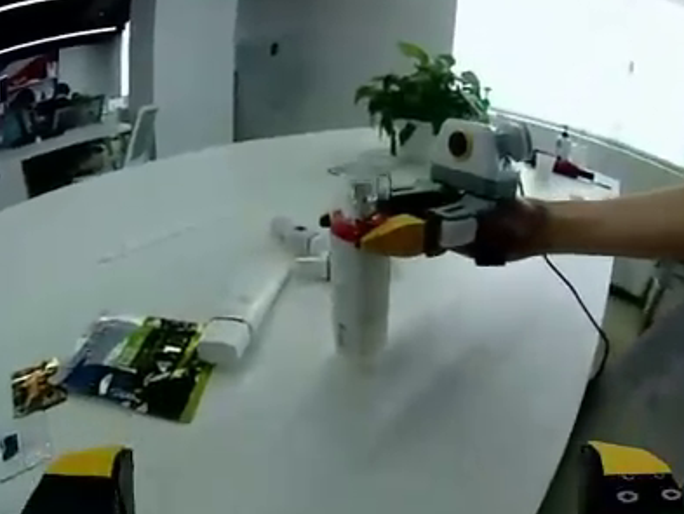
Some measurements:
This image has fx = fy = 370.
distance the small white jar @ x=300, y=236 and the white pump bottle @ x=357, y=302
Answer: 8.7 in
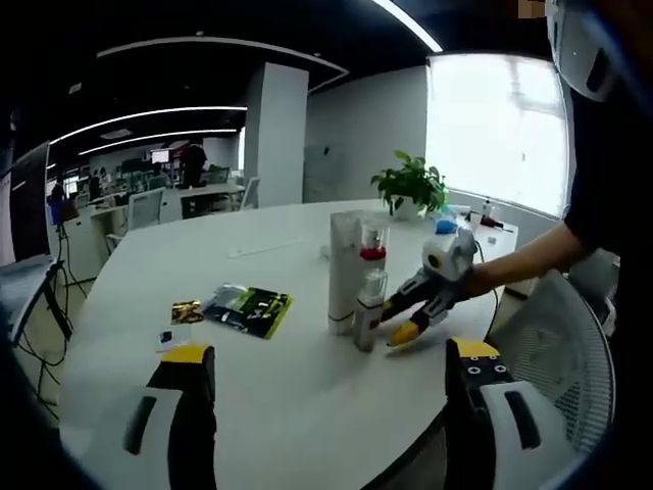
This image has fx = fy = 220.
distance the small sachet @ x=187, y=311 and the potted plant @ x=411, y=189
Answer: 40.0 in
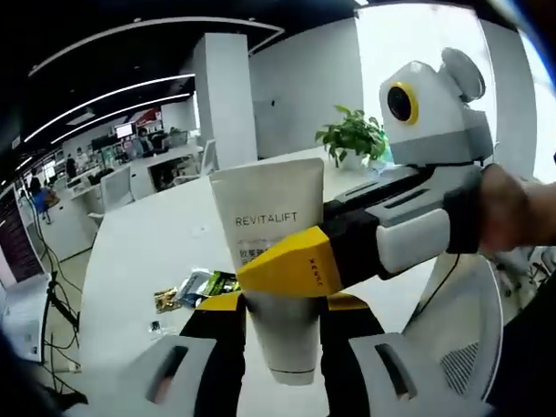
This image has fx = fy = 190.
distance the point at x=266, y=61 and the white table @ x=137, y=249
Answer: 156.4 in
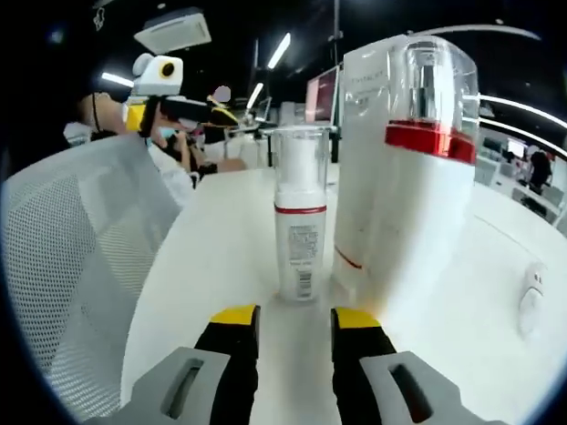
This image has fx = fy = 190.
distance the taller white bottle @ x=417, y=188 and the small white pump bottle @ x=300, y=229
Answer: 2.5 in
